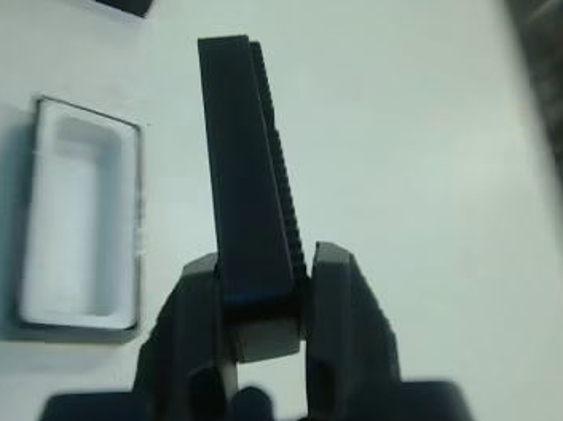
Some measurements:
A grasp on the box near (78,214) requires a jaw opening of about 5cm.
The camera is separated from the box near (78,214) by 23cm.
